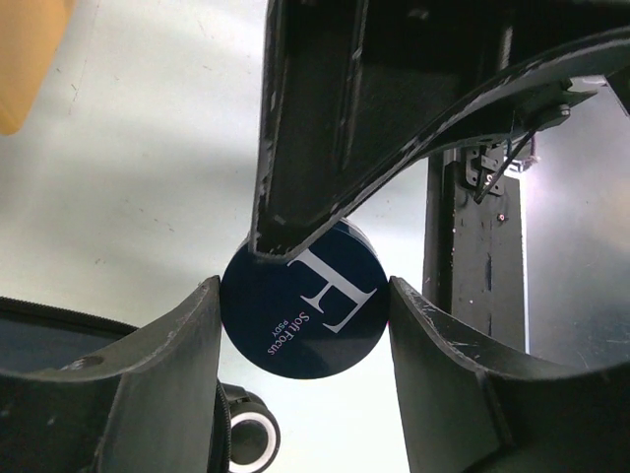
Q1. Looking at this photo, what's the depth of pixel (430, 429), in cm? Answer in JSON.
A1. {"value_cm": 9.4}

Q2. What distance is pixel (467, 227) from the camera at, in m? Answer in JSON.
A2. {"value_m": 0.495}

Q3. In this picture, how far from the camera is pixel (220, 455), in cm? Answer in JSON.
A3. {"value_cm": 23.0}

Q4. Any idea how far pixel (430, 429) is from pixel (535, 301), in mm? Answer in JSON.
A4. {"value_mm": 503}

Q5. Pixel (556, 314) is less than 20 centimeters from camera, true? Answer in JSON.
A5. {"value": false}

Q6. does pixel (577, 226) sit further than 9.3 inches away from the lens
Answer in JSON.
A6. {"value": true}

